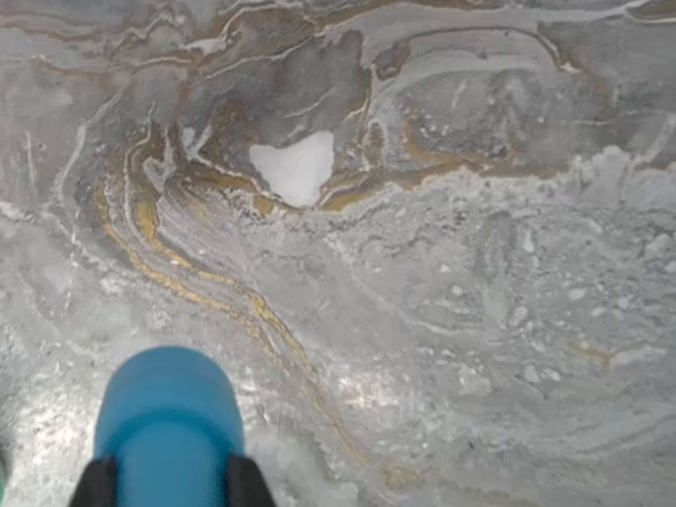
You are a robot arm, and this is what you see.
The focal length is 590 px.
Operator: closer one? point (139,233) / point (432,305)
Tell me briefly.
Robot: Between point (139,233) and point (432,305), the one that comes first in depth is point (139,233).
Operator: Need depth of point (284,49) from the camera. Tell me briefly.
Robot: Looking through the camera, point (284,49) is about 14 cm away.
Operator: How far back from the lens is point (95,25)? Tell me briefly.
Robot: From the lens, point (95,25) is about 13 cm away.
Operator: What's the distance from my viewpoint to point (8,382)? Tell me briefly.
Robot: Point (8,382) sits 15 cm from the camera.
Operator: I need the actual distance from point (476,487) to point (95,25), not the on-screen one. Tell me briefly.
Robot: Straight-line distance, point (476,487) to point (95,25): 16 cm.
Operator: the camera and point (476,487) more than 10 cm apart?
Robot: Yes.
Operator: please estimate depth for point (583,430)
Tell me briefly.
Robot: From where the picture was taken, point (583,430) is about 20 cm away.
